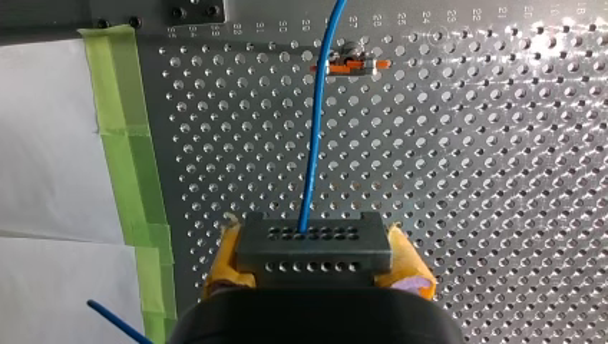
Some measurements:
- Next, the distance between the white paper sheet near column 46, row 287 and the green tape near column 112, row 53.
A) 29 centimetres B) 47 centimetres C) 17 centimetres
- A) 29 centimetres
